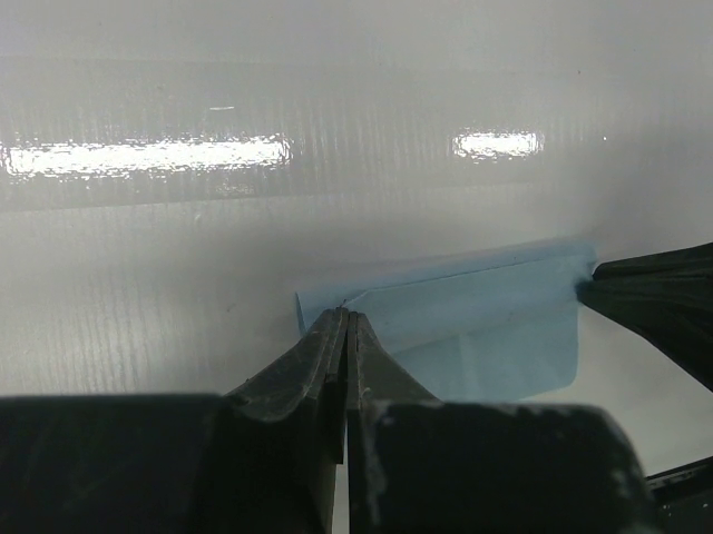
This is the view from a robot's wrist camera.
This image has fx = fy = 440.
more remote of the spot at pixel <95, 289> and the spot at pixel <525, 342>: The spot at pixel <525, 342>.
more remote of the spot at pixel <169, 240> and the spot at pixel <421, 324>: The spot at pixel <421, 324>.
more remote of the spot at pixel <42, 231> and the spot at pixel <468, 238>: The spot at pixel <468, 238>.
the spot at pixel <565, 236> depth value: 20.5 cm.
the spot at pixel <421, 324> → the spot at pixel <525, 342> length: 5.5 cm.
measured distance the spot at pixel <565, 236> to the spot at pixel <468, 238>: 5.2 cm.
distance between the spot at pixel <169, 240> and the spot at pixel <95, 289>: 3.0 cm.
